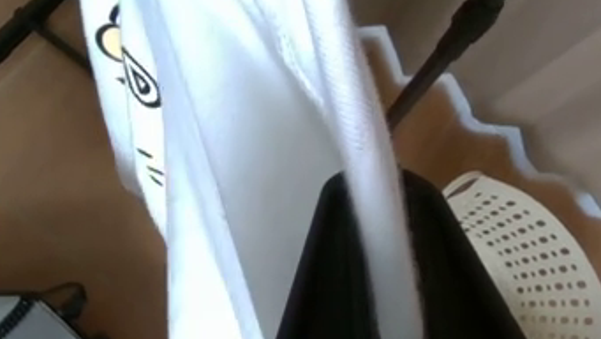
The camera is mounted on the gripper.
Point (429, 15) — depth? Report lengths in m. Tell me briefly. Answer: Maybe 1.167 meters.
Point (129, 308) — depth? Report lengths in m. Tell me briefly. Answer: Maybe 1.185 meters.
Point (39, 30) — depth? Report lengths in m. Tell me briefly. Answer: Maybe 1.305 meters.
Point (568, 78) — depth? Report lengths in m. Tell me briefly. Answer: Maybe 1.041 meters.
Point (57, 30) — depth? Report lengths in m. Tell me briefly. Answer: Maybe 1.326 meters.
